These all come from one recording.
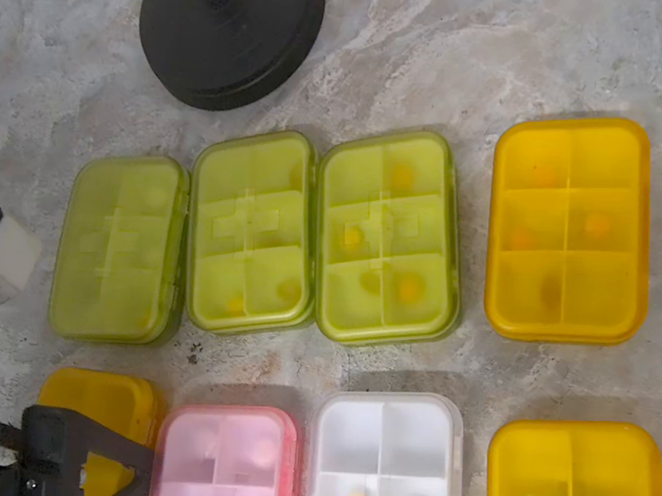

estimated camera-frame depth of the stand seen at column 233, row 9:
357 mm
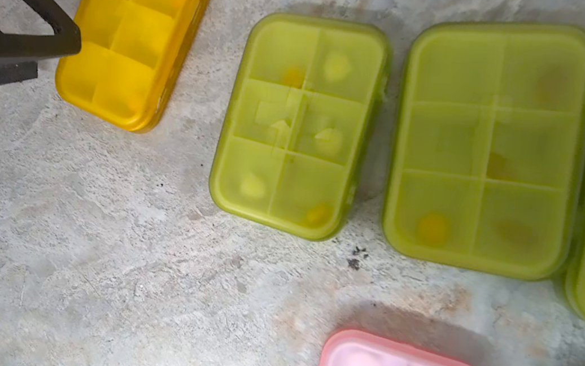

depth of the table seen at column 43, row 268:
223 mm
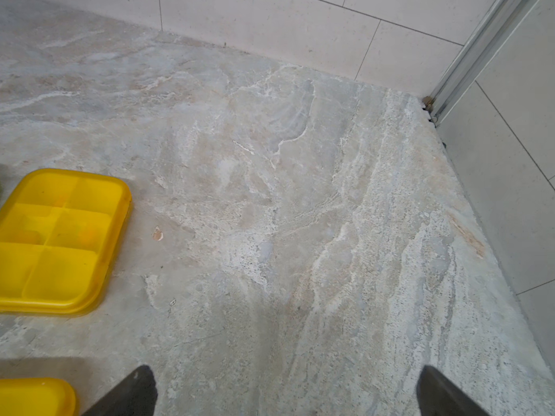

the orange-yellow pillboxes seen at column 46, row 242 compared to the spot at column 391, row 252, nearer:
the orange-yellow pillboxes seen at column 46, row 242
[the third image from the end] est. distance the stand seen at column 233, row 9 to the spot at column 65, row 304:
184 mm
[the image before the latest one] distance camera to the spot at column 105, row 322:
215 mm
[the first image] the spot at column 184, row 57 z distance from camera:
362 mm
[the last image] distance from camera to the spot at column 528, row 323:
286 mm
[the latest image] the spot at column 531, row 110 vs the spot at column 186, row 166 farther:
the spot at column 531, row 110
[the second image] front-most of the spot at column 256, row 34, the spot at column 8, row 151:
the spot at column 256, row 34
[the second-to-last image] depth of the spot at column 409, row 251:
180 mm
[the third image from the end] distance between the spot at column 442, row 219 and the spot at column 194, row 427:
157 mm
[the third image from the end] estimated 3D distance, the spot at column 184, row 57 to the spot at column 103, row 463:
219 mm
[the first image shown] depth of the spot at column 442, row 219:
258 mm
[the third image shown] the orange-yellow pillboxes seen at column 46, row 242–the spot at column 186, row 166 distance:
125 mm
